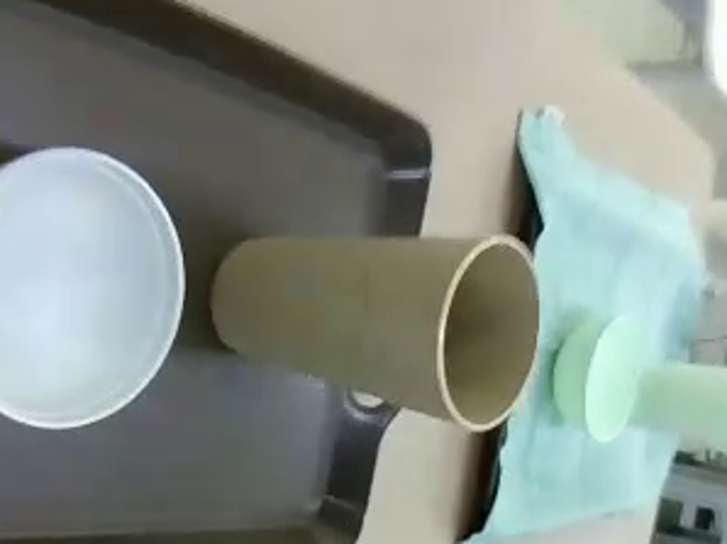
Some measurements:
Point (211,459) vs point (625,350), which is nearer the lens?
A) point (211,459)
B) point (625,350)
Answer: A
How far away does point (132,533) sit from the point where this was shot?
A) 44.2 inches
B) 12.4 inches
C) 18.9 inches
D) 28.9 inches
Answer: C
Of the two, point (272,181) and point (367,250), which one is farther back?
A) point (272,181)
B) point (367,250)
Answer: A
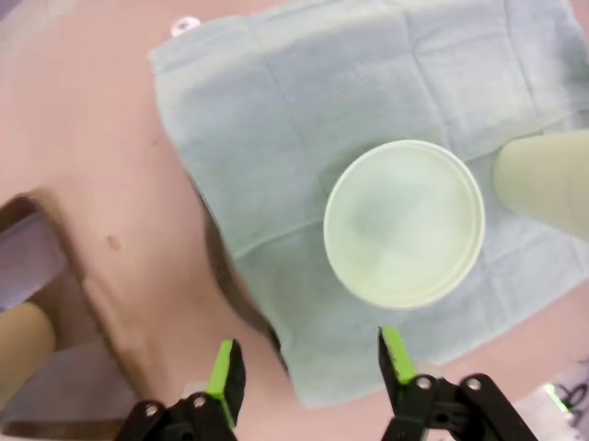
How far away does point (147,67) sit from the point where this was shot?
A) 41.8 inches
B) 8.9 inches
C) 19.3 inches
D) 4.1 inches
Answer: B
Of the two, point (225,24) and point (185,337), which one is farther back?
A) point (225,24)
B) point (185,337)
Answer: B
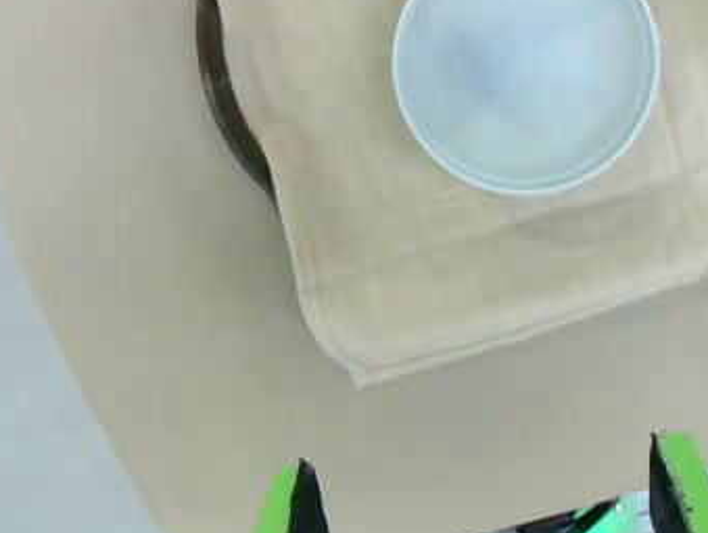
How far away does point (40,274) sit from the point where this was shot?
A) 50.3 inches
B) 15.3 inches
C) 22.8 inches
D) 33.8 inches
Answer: B
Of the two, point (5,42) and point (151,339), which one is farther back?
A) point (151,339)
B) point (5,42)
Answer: A
